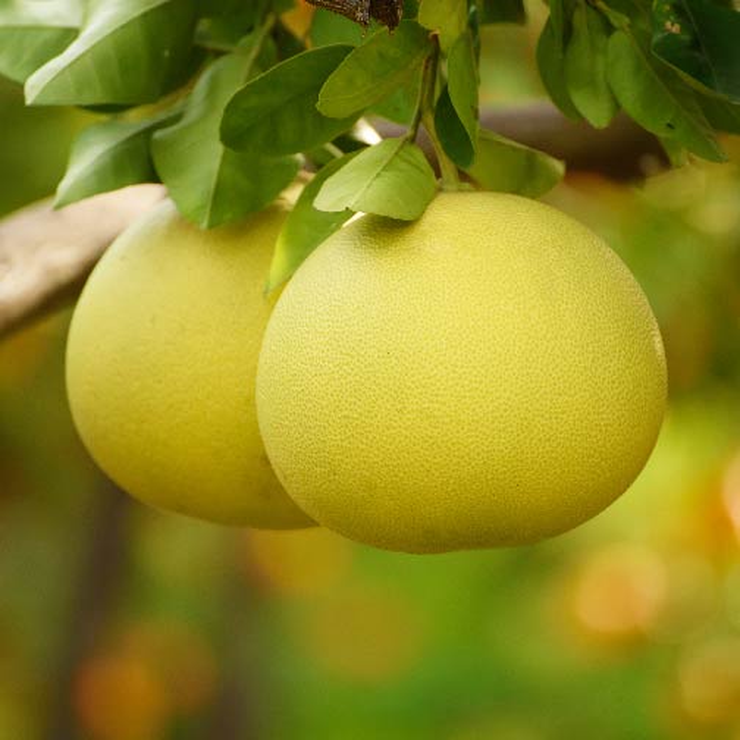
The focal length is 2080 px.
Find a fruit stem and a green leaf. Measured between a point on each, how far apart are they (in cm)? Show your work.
Fruit stem: at (429, 118), depth ≈ 84.2 cm
Green leaf: at (210, 162), depth ≈ 89.2 cm
Offset across the image ≈ 9.3 cm
Depth offset = 89.2 - 84.2 = 5.0 cm
Distance = √(offset across the image² + depth offset²) = √(9.3² + 5.0²) = 10.6 cm
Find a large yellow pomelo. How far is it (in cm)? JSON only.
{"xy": [460, 378], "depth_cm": 76.1}
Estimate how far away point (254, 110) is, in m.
0.83
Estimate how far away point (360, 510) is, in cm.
78.2
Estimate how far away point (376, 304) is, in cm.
77.3
